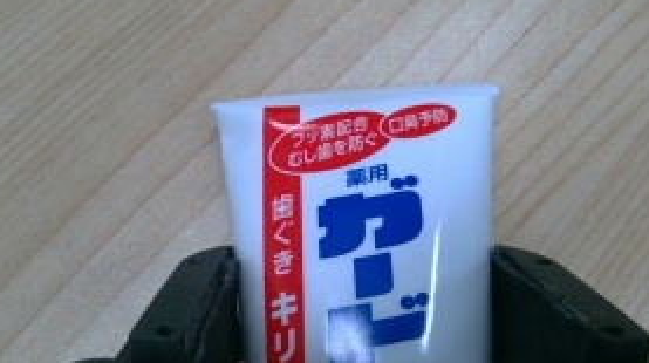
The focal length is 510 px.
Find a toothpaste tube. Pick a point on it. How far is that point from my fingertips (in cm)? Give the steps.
Where the fingertips would meet: pixel (355, 264), depth ≈ 11.2 cm
Toothpaste tube: pixel (359, 167), depth ≈ 8.4 cm
Ahead = object depth - fingertip depth = 8.4 - 11.2 = -2.8 cm
Right of the fingertips ≈ -0.2 cm
Down from the fingertips ≈ -1.7 cm
Distance = sqrt(ahead^2 + right^2 + down^2) = sqrt((-2.8)^2 + (-0.2)^2 + (-1.7)^2) = 3.3 cm
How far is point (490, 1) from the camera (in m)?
0.12
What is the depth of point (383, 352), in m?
0.08
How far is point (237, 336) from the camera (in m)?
0.09
